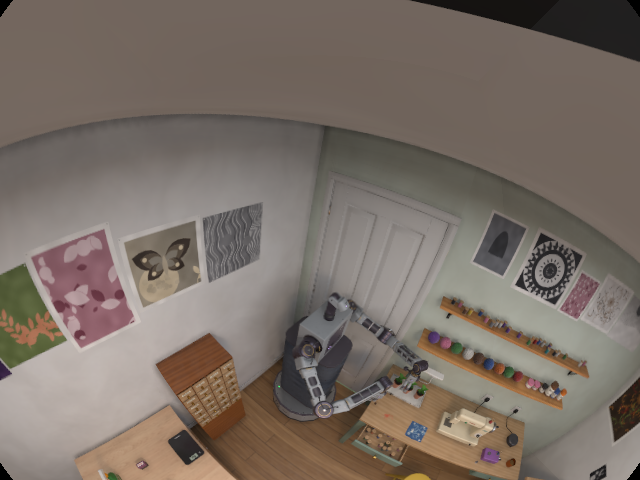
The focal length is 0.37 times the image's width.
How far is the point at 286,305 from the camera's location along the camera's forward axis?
6.659 feet

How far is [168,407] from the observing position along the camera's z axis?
1.112 m

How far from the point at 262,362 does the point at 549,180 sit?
247.6 cm

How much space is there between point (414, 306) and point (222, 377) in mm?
1327

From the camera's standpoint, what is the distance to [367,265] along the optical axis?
1607 mm

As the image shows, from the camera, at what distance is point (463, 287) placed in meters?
1.233

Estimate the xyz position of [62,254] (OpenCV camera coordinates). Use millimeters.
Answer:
(-915, 52, 469)

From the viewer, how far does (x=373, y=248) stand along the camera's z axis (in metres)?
1.541

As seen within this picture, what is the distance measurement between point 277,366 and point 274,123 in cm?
232.9

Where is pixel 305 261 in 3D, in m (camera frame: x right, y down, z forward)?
(-0.120, 0.178, 1.936)

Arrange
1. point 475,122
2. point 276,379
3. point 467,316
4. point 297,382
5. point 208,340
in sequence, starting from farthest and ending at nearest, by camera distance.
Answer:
point 276,379 > point 297,382 > point 208,340 > point 467,316 > point 475,122

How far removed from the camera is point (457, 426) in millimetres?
1121

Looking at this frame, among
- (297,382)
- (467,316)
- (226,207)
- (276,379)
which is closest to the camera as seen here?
(226,207)

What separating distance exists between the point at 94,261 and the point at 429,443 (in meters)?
2.137

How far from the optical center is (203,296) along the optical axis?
117.4 cm

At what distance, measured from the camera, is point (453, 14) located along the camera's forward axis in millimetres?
9

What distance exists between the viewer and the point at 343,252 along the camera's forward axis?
1.698m

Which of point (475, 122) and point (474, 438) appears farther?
point (474, 438)

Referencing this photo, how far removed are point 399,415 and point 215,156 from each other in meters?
1.952

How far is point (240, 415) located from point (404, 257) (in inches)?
75.94

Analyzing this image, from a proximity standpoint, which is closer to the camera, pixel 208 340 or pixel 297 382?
pixel 208 340

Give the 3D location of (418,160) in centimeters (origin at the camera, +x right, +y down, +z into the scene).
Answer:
(55.4, -44.7, 119.1)

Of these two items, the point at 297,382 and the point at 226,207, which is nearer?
the point at 226,207
